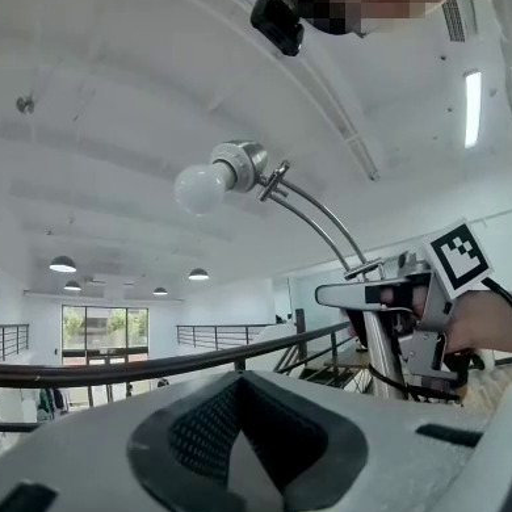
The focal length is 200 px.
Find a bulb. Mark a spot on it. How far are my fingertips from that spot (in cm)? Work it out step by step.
Where the fingertips would meet: at (248, 365), depth ≈ 11.0 cm
Bulb: at (200, 184), depth ≈ 17.6 cm
Forward = object depth - fingertip depth = 17.6 - 11.0 = 6.6 cm
Right of the fingertips ≈ -4.0 cm
Down from the fingertips ≈ -13.9 cm
Straight-line distance = √(forward² + right² + down²) = √(6.6² + (-4.0)² + (-13.9)²) = 15.9 cm
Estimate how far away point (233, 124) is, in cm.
236.9
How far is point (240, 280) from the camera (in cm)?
568.3
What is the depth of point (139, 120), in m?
2.18
